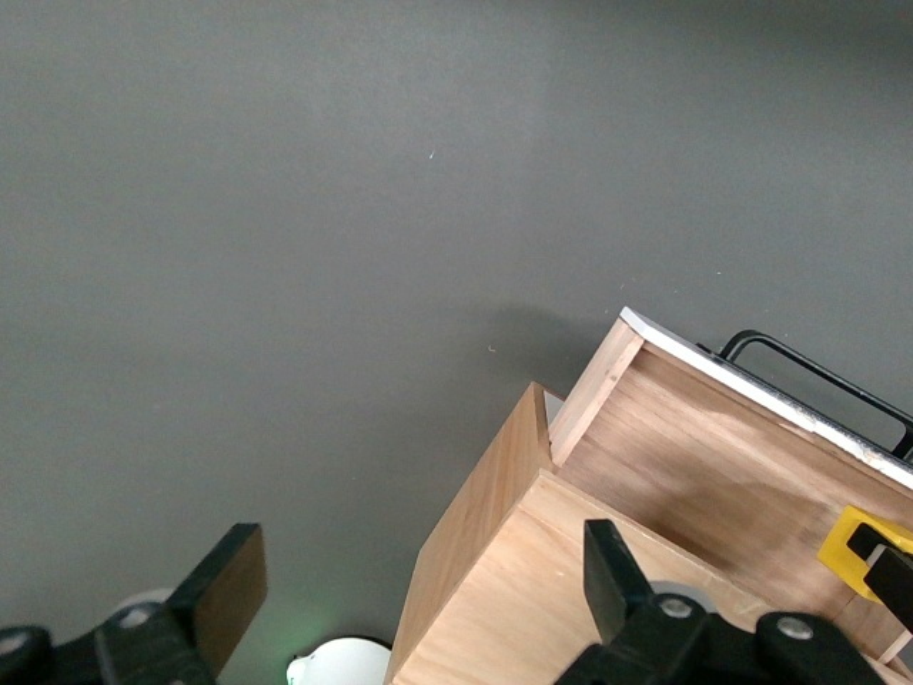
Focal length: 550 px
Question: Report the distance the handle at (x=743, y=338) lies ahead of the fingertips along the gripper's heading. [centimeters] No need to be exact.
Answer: Approximately 25 centimeters.

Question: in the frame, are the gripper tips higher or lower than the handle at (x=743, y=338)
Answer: The gripper tips are lower in the frame.

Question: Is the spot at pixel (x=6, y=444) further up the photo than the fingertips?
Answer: Yes.

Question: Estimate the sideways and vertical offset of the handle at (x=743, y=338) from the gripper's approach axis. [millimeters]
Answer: Move the gripper 218 millimeters right and 48 millimeters up.

